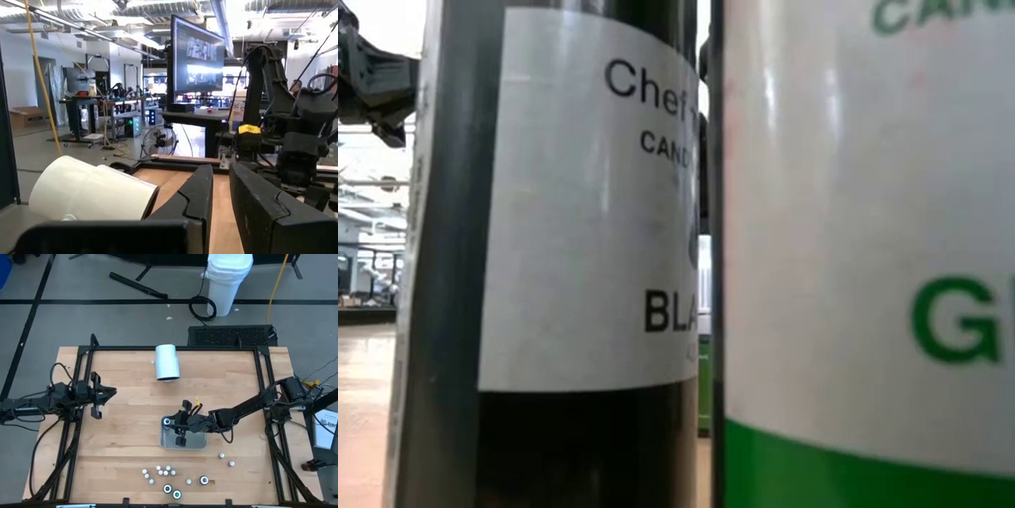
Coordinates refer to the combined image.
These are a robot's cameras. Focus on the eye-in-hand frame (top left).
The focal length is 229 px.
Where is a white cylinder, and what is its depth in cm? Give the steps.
Position in the image: (90, 190)
Opposite edges: (36, 182), (148, 209)
Size in the image = √((148 − 36)² + (209 − 182)²) = 115 px
Actual size ≈ 15.2 cm
Distance from the camera = focal length × actual size ÷ size in the image = 229 × 15.2 ÷ 115 = 30.3 cm
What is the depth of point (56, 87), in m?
4.829
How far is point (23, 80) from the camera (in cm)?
502.1
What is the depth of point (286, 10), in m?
4.135
